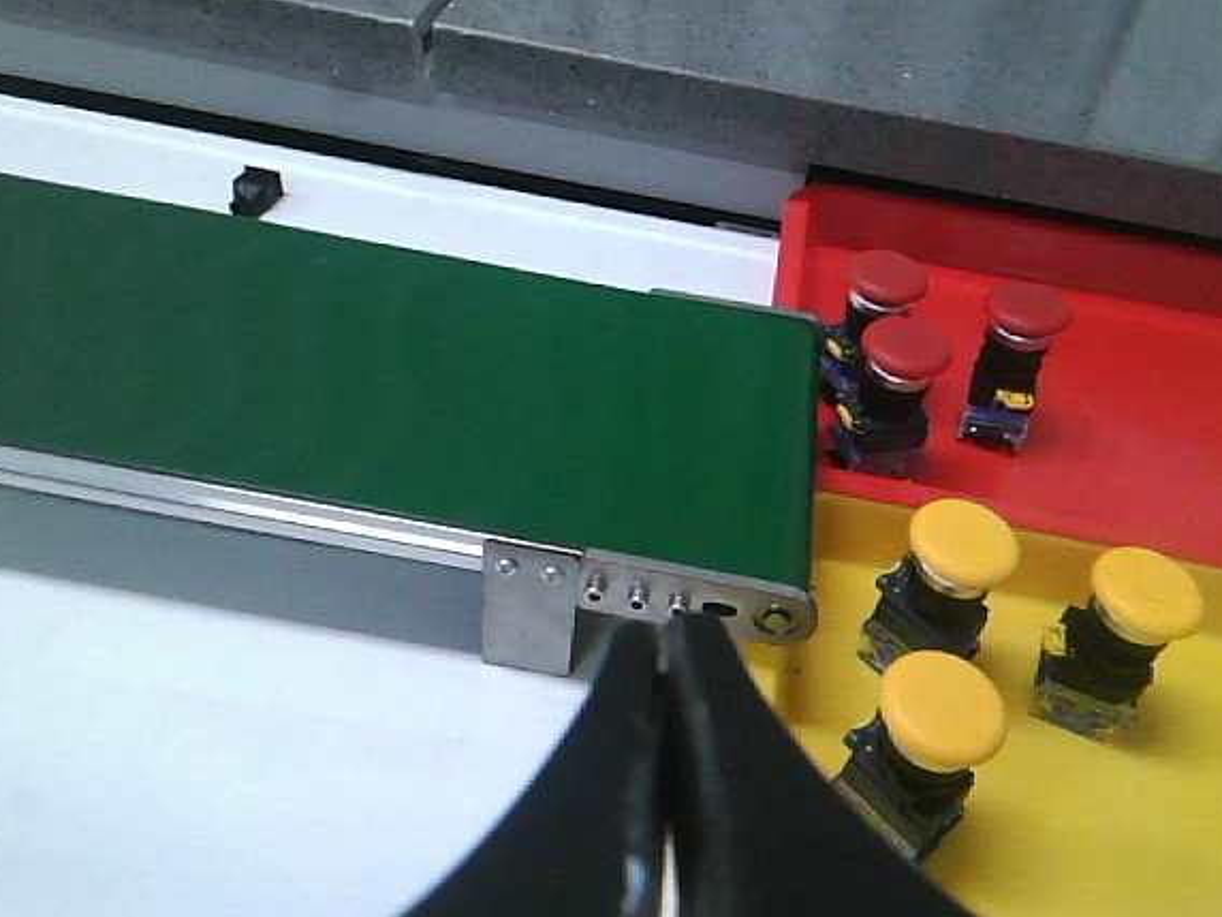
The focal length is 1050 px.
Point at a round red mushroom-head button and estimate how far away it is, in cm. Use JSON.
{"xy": [1037, 311], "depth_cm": 46.7}
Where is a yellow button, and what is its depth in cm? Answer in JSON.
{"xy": [941, 706], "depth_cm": 31.1}
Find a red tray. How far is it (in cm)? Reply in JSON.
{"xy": [1193, 417], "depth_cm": 54.7}
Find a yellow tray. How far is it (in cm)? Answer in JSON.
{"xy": [1197, 832], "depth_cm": 37.4}
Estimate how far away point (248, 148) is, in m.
0.638
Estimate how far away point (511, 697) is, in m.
0.385
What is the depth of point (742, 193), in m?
0.624
